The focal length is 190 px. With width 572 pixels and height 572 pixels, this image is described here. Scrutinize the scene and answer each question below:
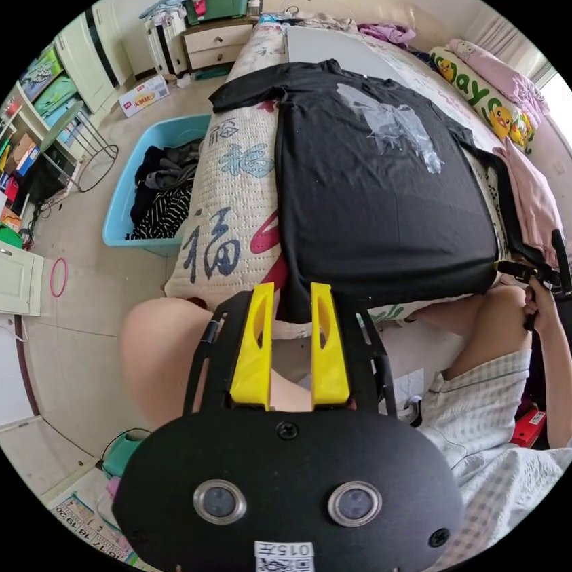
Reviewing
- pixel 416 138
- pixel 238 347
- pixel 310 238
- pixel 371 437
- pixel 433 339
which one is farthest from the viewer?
pixel 433 339

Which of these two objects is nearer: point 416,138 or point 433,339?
point 416,138

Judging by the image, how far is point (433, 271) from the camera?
254 millimetres

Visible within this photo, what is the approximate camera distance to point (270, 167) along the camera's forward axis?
0.847 ft

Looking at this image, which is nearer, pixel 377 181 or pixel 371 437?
pixel 371 437

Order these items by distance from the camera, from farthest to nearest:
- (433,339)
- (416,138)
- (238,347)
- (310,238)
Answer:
(433,339) > (416,138) > (310,238) > (238,347)

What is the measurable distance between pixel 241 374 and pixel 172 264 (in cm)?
81.2

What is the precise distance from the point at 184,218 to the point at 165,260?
280mm

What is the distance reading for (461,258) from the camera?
0.26 m

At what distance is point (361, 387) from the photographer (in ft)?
0.20

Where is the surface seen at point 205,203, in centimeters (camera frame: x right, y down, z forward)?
(-11.8, -11.9, 25.0)

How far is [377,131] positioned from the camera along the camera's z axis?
27.5cm

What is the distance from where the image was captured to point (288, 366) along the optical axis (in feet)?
2.37

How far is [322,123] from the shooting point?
10.48 inches

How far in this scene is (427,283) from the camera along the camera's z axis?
0.26m

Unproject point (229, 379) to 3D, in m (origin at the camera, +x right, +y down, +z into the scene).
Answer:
(-0.022, 0.036, 0.066)

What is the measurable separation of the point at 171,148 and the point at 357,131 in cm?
76.1

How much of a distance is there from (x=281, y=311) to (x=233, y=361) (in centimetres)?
17.0

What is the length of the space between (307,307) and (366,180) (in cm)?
21.5

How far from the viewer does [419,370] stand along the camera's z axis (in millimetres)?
766

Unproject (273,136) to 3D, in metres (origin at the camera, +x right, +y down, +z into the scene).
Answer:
(-0.024, -0.262, 0.272)

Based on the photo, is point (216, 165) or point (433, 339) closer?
point (216, 165)

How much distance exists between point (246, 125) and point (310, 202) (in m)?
0.21
